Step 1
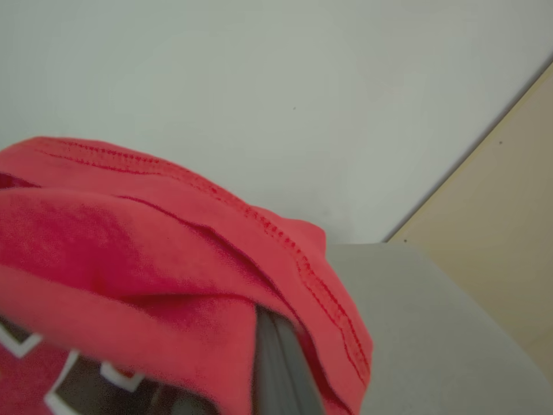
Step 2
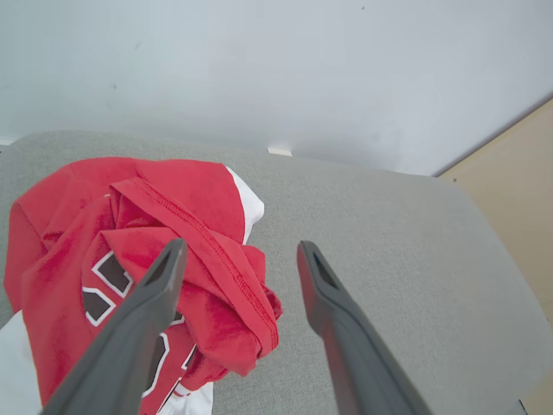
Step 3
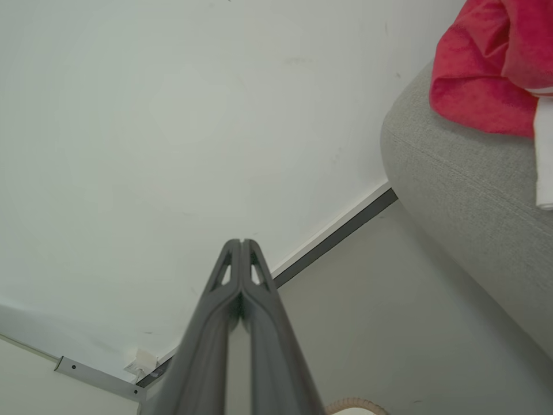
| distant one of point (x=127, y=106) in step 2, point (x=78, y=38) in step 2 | point (x=127, y=106) in step 2 |
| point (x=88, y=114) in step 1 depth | 357 millimeters |
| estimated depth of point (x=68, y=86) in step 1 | 333 millimeters |
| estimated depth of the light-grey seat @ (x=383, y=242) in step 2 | 455 millimeters |
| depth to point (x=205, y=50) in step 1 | 379 millimeters |
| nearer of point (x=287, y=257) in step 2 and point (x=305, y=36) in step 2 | point (x=287, y=257) in step 2 |
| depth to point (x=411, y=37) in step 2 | 530 millimeters |
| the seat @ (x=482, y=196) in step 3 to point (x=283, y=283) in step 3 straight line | 666 millimeters |
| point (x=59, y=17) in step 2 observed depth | 384 millimeters |
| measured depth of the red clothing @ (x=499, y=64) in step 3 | 227 millimeters |
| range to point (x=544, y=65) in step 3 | 184 millimeters |
